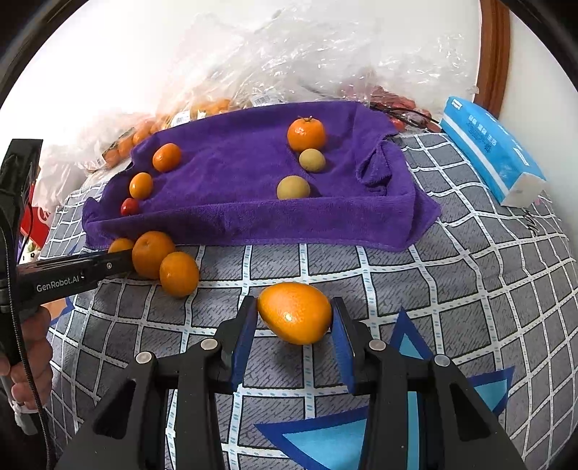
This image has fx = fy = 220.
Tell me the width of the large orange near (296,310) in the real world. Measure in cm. 3.6 cm
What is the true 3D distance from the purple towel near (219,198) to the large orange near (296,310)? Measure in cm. 15.0 cm
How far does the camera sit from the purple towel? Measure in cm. 20.7 cm
